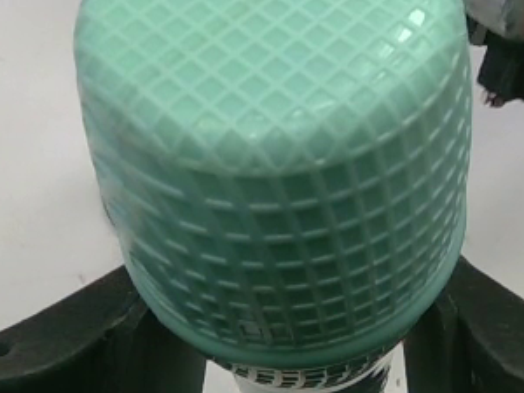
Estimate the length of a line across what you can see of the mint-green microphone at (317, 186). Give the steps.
Physical span: about 3.8 cm
Opposite edges: (106, 208), (464, 172)
Span in pixels = sqrt((464 - 106)^2 + (208 - 172)^2) = 360 px
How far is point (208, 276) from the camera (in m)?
0.069
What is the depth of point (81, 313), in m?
0.089
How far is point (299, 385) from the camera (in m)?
0.096
